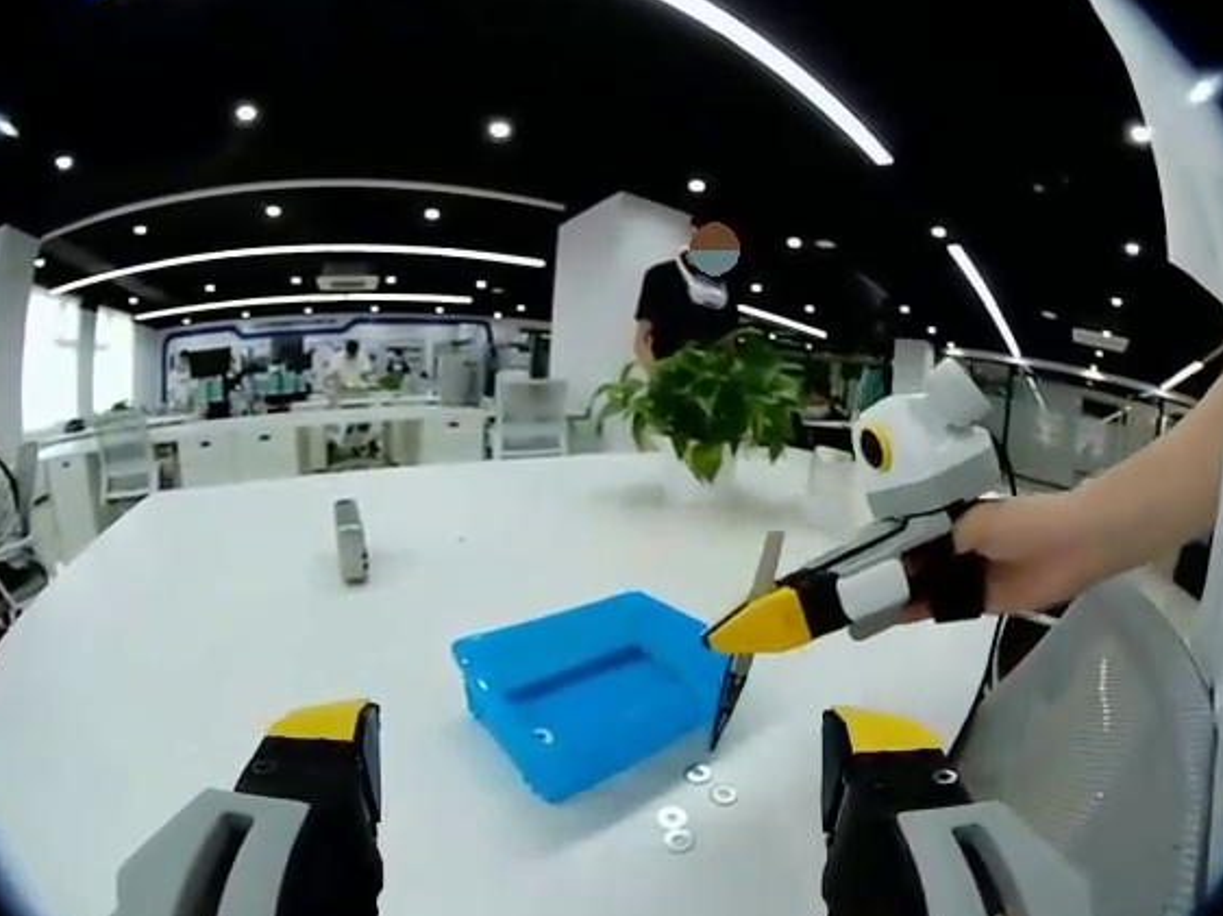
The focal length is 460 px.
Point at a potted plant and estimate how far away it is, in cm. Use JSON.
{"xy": [723, 399], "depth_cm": 73.8}
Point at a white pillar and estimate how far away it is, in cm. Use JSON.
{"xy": [621, 236], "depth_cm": 292.7}
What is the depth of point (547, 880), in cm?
16.0
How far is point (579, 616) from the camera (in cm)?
33.9
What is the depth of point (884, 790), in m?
0.061
